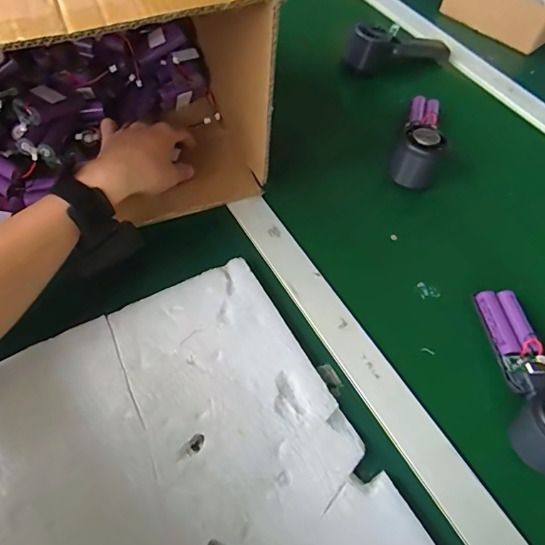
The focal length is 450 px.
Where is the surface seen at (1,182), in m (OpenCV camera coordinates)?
(-0.270, -0.089, 0.432)

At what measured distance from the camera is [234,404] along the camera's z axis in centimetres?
37.3

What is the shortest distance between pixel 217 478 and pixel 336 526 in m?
0.092

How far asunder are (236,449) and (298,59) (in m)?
0.853

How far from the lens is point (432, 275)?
66.3 cm

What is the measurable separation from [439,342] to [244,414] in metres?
0.382

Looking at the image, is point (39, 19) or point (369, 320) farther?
point (369, 320)

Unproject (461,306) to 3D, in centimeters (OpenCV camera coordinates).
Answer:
(26.2, 4.7, 64.2)

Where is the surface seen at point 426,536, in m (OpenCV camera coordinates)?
(0.111, 0.191, 0.337)

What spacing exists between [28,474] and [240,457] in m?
0.157

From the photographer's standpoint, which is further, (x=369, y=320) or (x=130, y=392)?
(x=369, y=320)

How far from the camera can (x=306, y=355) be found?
0.402 meters

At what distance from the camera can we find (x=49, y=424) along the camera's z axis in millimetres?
348

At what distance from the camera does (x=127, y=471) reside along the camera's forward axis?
0.337m

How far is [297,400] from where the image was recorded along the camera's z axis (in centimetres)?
37.7

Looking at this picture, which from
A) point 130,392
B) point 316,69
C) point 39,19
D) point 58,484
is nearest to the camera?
point 39,19

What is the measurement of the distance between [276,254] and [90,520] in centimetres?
28.0

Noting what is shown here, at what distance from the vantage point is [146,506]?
1.076 ft

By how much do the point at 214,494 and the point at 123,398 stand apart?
4.06 inches

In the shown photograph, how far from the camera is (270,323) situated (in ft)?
1.360

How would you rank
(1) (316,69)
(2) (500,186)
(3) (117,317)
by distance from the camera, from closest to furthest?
(3) (117,317) → (2) (500,186) → (1) (316,69)

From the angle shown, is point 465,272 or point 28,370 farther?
point 465,272

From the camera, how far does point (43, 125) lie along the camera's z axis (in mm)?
434
